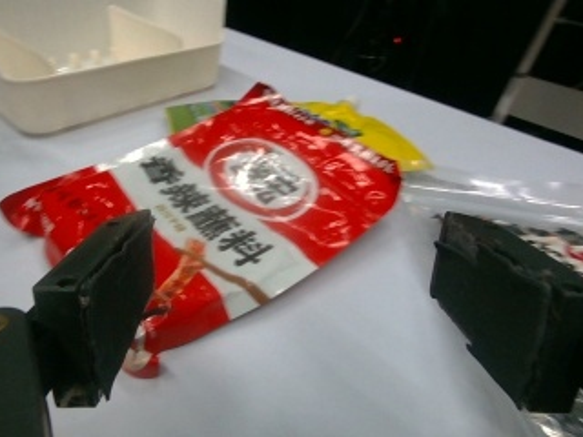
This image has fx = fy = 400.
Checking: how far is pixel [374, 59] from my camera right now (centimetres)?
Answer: 183.0cm
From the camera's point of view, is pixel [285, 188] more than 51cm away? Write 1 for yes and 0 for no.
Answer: 0
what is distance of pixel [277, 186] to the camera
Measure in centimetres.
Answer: 26.7cm
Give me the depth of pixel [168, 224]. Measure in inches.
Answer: 8.7in
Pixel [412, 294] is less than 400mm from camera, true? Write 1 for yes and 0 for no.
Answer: 1
